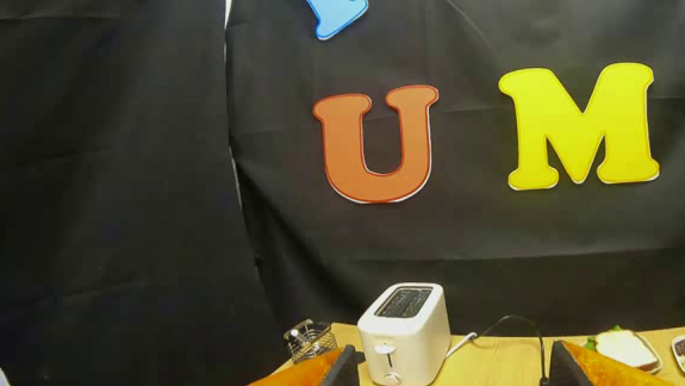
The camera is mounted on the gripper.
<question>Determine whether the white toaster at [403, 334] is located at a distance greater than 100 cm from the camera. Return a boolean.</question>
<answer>false</answer>
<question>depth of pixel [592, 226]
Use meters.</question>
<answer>Around 0.654 m.</answer>
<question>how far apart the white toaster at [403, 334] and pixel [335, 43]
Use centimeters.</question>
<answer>About 73.7 cm, straight-line.</answer>
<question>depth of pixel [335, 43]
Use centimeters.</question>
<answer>It's roughly 86.6 cm from the lens.</answer>
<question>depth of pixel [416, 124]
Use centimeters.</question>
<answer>Looks like 80.3 cm.</answer>
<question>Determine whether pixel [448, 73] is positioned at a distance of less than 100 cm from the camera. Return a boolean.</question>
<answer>true</answer>
